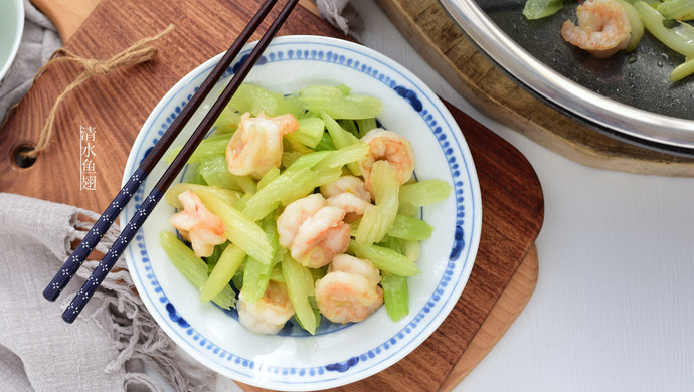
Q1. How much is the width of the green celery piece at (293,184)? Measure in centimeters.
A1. approx. 1.8 cm

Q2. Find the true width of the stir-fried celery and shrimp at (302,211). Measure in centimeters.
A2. approx. 16.6 cm

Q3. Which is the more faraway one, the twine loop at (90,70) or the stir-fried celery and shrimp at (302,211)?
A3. the twine loop

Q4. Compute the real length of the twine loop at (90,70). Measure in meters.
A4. approx. 0.127 m

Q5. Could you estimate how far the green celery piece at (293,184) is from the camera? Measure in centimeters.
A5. approx. 49.0 cm

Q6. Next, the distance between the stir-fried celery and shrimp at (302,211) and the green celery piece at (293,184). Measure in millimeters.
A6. approx. 18 mm

